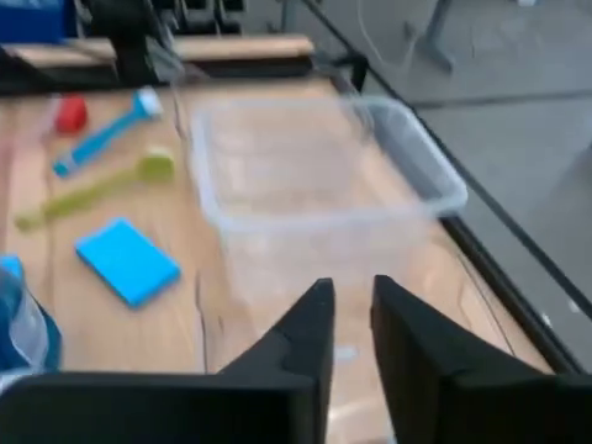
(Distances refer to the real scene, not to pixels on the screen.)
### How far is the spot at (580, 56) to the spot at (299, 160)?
154.1 inches

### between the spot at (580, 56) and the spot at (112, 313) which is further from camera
the spot at (580, 56)

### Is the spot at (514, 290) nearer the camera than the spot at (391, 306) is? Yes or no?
no

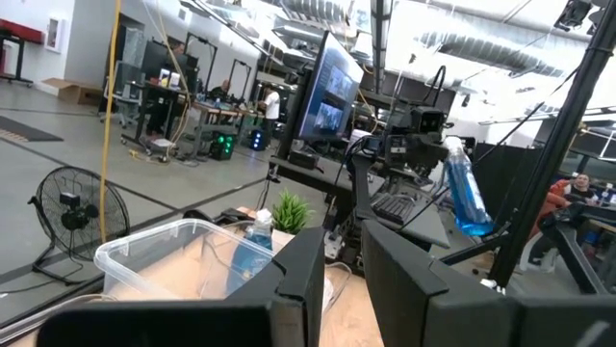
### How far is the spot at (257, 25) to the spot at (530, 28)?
162.0 inches

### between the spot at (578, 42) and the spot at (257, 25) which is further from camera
the spot at (257, 25)

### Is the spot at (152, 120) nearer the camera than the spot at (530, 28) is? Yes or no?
no

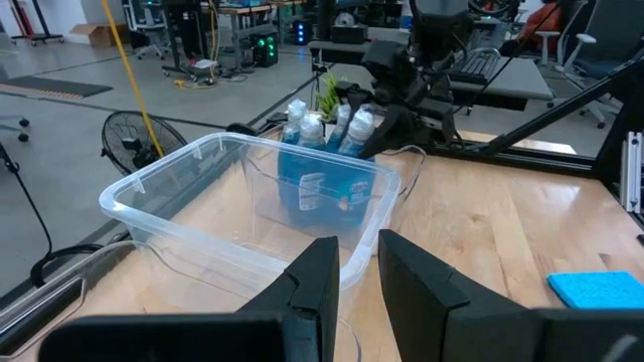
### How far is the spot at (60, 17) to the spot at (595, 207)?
298.9 inches

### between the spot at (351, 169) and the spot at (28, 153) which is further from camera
the spot at (28, 153)

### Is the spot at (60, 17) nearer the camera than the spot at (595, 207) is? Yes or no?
no

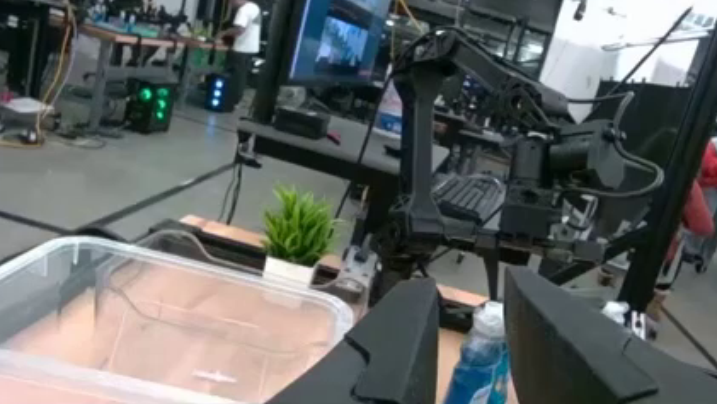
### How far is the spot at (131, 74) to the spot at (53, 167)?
61.9 inches

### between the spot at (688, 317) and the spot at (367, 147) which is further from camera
the spot at (688, 317)

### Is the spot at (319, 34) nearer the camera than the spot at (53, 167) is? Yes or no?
yes

